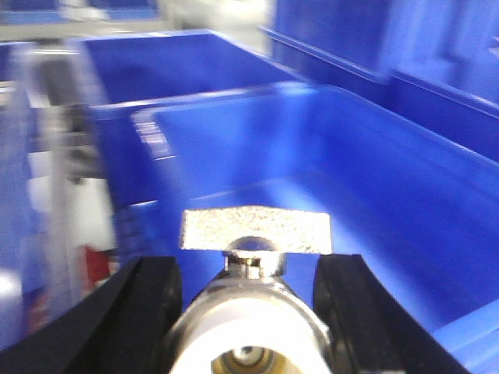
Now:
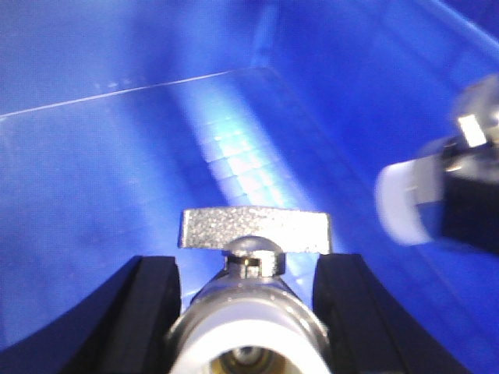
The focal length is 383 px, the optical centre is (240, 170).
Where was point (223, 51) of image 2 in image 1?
[290, 163]
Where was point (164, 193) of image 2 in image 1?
hidden
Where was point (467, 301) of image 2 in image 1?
[473, 294]
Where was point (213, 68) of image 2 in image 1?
[284, 174]
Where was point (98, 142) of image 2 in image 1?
hidden
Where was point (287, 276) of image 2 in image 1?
hidden
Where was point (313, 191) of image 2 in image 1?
[361, 238]
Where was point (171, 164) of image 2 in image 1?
hidden
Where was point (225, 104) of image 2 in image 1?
[294, 193]
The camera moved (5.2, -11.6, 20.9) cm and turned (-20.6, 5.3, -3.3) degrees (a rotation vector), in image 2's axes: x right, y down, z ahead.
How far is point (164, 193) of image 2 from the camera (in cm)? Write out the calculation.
In image 1: hidden, so can't triangulate
Depth by eye ≈ 33.7 cm
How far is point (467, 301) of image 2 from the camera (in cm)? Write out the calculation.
In image 1: (473, 294)
Lens distortion: small
Without the rotation = (473, 294) rotated by (20.6, -5.3, 3.3) degrees = (414, 161)
Parallax in y = 161 − 301 = -140 px
Pixels from centre = 161 − 170 = -9 px
Depth = (focal length × move down − pixels from centre × move ahead) ÷ parallax = (383 × (-11.6) − (-9) × 20.9) ÷ (-140) = (-4442.8 − (-188.1)) ÷ (-140) = -4254.7 ÷ (-140) = 30.4 cm
